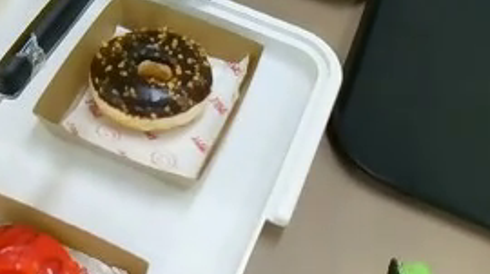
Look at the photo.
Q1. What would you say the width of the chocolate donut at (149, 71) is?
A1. Looks like 9.1 centimeters.

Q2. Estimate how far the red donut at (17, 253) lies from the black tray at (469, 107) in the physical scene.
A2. 40.1 centimeters or so.

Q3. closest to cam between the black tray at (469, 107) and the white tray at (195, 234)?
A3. Pretty sure it's the white tray.

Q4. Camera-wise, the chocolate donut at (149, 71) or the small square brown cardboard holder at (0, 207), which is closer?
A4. The small square brown cardboard holder, it seems.

